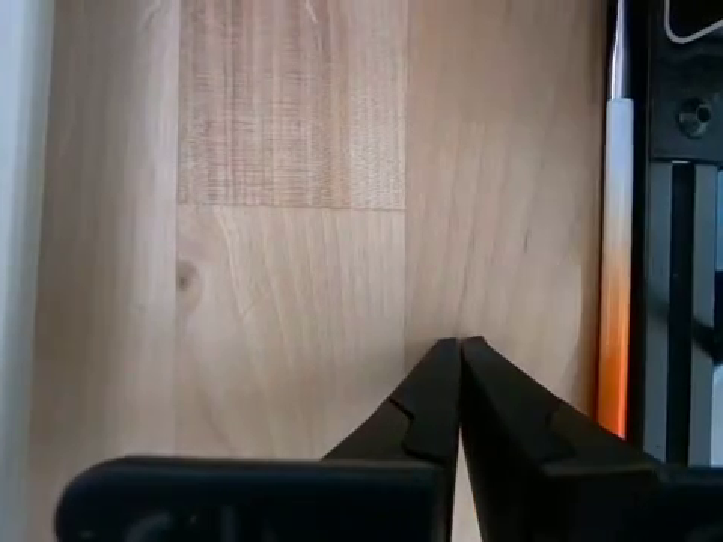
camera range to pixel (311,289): 9.9 cm
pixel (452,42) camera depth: 10.4 cm
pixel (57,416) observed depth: 9.5 cm
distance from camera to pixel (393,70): 10.2 cm
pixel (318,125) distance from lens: 10.0 cm
